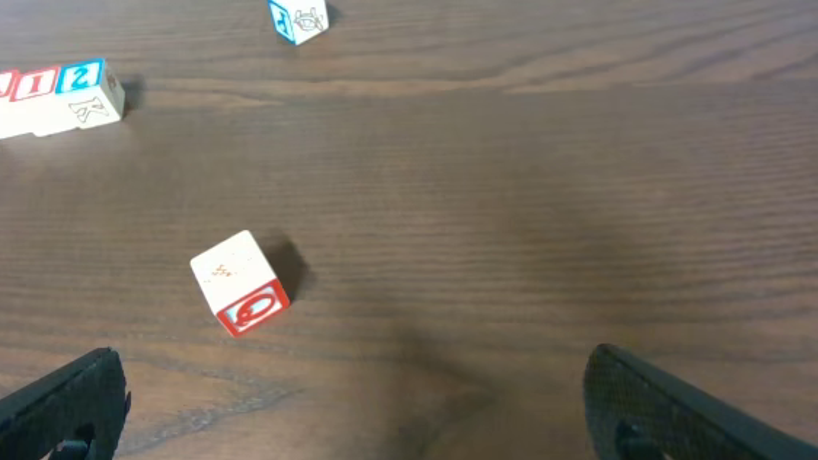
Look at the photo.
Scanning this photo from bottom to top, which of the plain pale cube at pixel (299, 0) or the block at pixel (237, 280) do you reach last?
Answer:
the plain pale cube
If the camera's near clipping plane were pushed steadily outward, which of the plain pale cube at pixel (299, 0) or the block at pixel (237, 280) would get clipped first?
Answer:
the block
